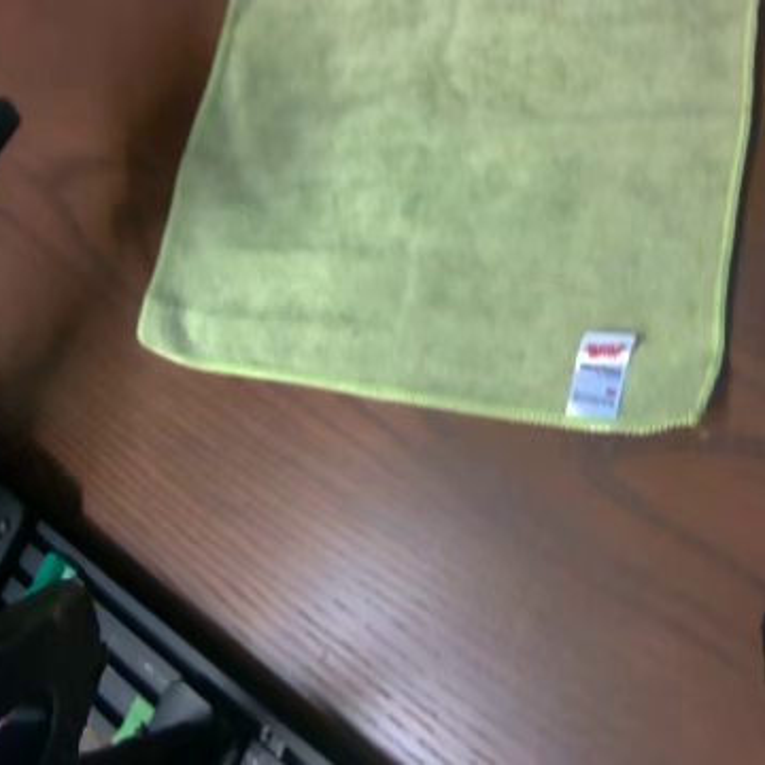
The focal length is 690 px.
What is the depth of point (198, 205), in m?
0.404
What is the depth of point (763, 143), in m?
0.294
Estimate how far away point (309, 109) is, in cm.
39.0
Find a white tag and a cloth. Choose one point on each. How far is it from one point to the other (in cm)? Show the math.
White tag: pixel (608, 347), depth ≈ 29.7 cm
Cloth: pixel (457, 194), depth ≈ 34.2 cm
Gap across the image ≈ 10.0 cm
Depth gap = 34.2 − 29.7 = 4.5 cm
Straight-line distance = √(gap across the image² + depth gap²) = √(10.0² + 4.5²) = 11.0 cm
